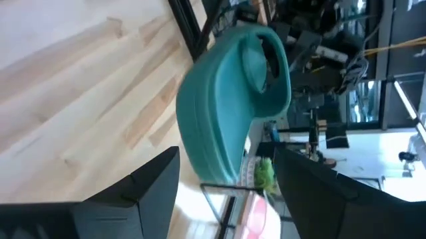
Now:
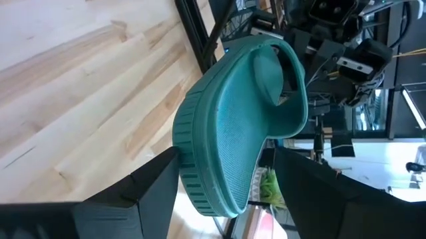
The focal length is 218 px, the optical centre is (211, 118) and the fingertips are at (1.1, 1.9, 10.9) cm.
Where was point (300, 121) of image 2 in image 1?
[284, 103]
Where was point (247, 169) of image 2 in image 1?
[237, 150]
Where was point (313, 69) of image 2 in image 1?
[293, 57]
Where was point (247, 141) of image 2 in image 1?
[237, 124]
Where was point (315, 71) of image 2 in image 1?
[294, 59]
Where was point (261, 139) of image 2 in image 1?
[249, 121]
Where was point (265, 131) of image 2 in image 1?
[253, 113]
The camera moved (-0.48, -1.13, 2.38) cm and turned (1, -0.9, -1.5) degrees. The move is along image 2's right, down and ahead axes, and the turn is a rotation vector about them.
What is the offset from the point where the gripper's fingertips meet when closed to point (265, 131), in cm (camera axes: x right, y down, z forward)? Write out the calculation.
Match in image 1: (253, 113)
Lens distortion: small
Without the rotation = (253, 113) rotated by (-1, 0.9, 1.5) degrees = (257, 118)
Shift in y = 118 − 131 = -13 px
Pixels from centre = 118 − 118 = 0 px
Depth = (focal length × move down − pixels from centre × move ahead) ÷ shift = (218 × (-1.13) − 0 × 2.38) ÷ (-13) = (-246.34 − 0) ÷ (-13) = -246.34 ÷ (-13) = 18.9 cm
Right of the camera = (x − centre x) × depth ÷ focal length = (265 − 211) × 18.9 ÷ 218 = 4.7 cm
Down from the camera = (y − centre y) × depth ÷ focal length = (131 − 118) × 18.9 ÷ 218 = 1.1 cm
From the fingertips = (right, down, depth) − fingertips = (4.7, 1.1, 18.9) − (1.1, 1.9, 10.9) = (3.6, -0.8, 8.0) cm
If I closed now, would that point be between the fingertips? no
